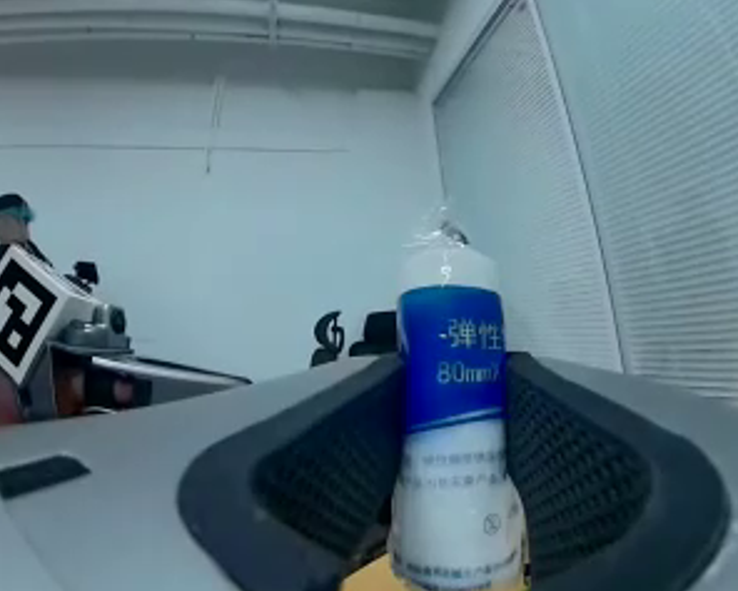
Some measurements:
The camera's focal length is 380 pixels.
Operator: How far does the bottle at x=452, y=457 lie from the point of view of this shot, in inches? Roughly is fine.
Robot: Maybe 4 inches.
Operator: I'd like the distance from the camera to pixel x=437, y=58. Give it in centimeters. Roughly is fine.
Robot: Approximately 191 centimeters.
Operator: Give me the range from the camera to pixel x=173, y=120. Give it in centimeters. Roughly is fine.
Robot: 212 centimeters, roughly.
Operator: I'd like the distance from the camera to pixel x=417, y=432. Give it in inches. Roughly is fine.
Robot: I'd estimate 4 inches.
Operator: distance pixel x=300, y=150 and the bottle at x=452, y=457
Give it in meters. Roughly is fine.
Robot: About 2.34 meters apart.
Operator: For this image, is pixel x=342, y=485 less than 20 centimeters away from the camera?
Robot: yes
